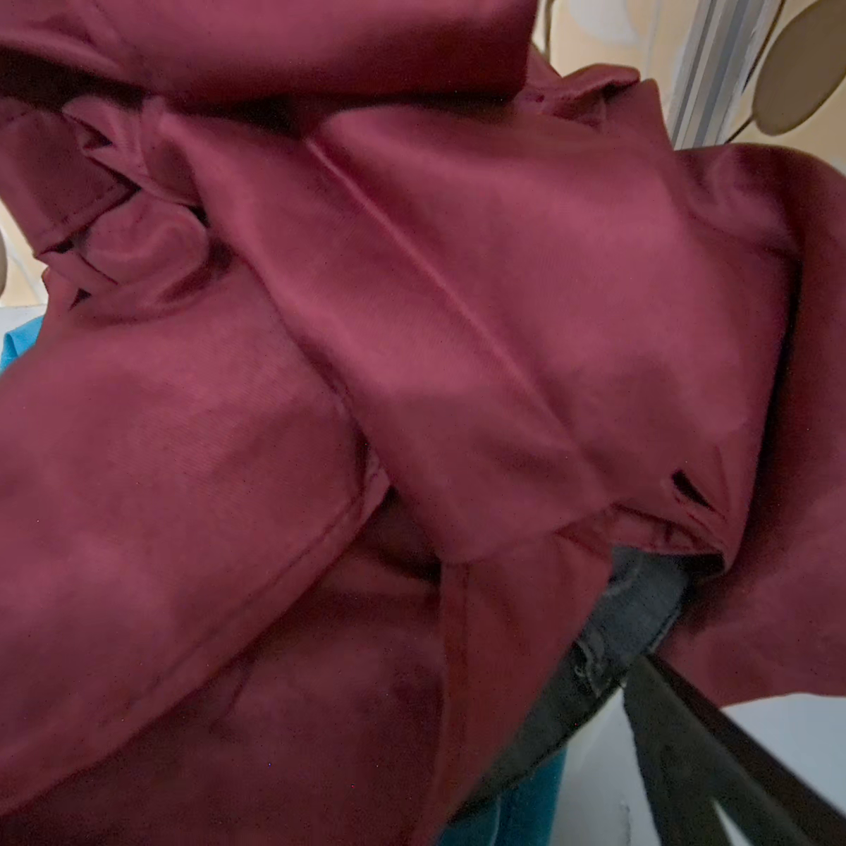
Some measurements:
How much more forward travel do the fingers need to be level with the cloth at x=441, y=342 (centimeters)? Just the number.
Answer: 1.7
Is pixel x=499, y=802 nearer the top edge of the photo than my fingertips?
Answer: no
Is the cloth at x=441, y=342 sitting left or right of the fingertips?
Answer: right
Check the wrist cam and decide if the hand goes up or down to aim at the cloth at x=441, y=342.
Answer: up
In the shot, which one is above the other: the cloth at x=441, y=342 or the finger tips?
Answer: the cloth at x=441, y=342
